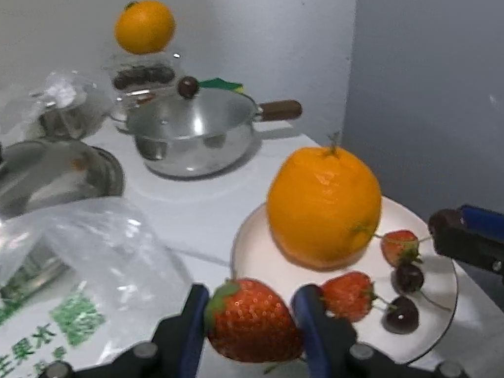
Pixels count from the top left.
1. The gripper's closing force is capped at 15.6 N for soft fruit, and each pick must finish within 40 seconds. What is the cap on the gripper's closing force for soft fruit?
The closing force is capped at 15.6 N.
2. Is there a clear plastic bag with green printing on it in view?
Yes, there is a clear plastic bag with green printing on the left.
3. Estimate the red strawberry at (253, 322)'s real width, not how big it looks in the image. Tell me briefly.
Around 1.2 in, I'd say.
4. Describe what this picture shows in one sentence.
A gripper holds a strawberry in front of a plate of fruit on a white table, with metal cookware and a plastic bag nearby.
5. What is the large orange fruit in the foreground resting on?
A pale plate
